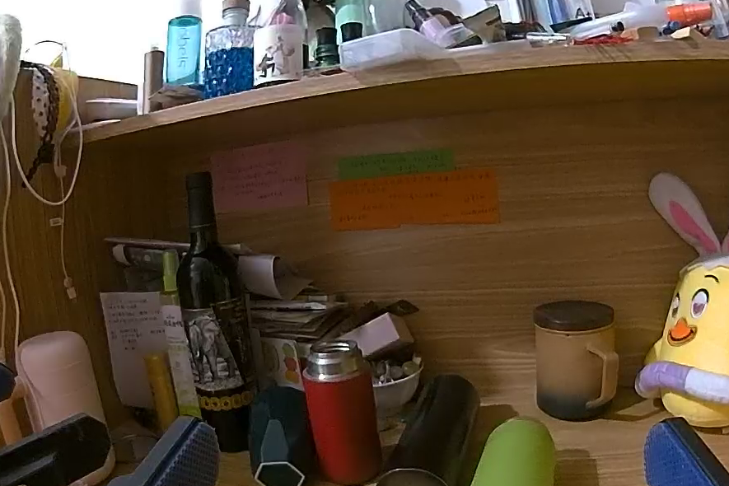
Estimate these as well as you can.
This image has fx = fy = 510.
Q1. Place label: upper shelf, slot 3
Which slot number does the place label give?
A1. The label gives slot 3.

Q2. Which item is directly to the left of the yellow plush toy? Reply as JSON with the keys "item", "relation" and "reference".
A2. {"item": "brown mug with a dark lid", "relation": "next to, on the left of", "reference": "yellow plush toy"}

Q3. Which is further into the scene, the lidded brown mug at (575, 358) or the black cup at (431, 461)?
A3. the lidded brown mug

Q4. How wide is the red flask at (342, 412) where the fingers would close on it? I need it in m.
A4. approx. 0.060 meters

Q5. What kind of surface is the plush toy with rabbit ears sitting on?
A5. A wooden desk or shelf

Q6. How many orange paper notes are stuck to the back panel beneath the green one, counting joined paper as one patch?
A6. There is one orange patch of paper beneath the green note.

